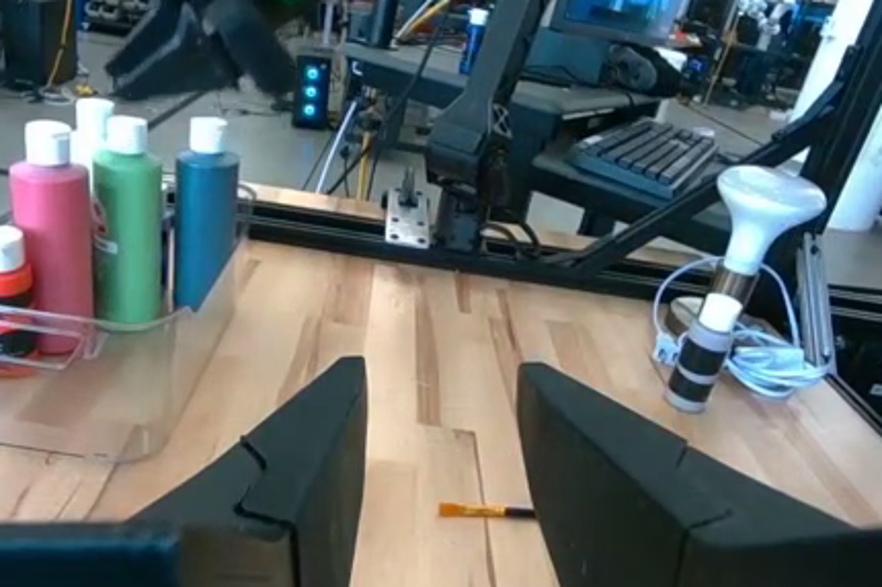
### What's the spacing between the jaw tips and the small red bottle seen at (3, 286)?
41.4cm

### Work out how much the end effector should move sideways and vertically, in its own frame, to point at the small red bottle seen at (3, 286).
left 26.0cm, then down 10.1cm

